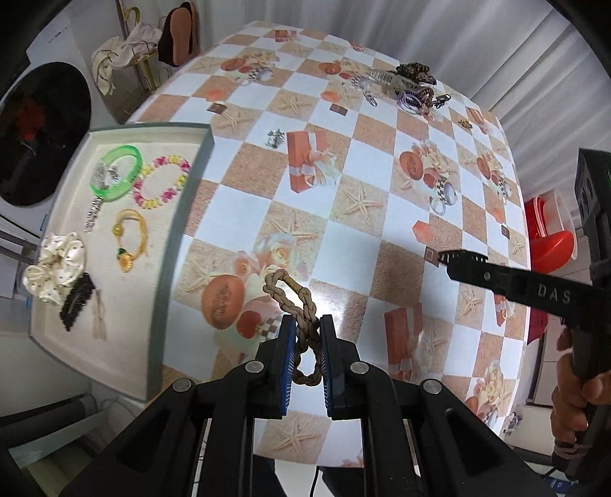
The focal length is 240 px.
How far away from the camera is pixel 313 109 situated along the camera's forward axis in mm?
293

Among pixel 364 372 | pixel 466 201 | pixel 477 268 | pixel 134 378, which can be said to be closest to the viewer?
pixel 364 372

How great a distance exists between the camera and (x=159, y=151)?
230 millimetres

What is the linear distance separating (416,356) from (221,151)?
13.15 inches

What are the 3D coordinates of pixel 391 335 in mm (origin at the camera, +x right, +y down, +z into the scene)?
(91, 80, 235)

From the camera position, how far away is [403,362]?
0.754ft

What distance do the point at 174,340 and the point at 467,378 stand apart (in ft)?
1.18

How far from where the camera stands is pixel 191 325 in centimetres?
20.3

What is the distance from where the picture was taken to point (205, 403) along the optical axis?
2.51 inches

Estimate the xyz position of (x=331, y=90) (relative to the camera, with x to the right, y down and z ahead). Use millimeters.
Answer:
(39, -279, 312)

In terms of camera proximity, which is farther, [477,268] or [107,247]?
[107,247]

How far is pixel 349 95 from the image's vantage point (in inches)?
12.46

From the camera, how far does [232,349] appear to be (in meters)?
0.21

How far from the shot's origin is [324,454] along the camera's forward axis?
18.9 cm

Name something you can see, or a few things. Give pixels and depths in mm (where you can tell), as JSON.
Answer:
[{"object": "black clip", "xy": [78, 300]}, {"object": "cream scrunchie", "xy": [53, 267]}, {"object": "braided tan cord bracelet", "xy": [291, 301]}, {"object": "red stool", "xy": [550, 233]}, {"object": "tray", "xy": [126, 325], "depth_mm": 184}, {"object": "pink-and-yellow bead bracelet", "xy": [162, 181]}]

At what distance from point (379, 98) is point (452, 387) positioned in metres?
0.46

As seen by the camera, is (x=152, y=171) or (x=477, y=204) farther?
(x=477, y=204)

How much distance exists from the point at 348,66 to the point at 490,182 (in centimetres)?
35.7
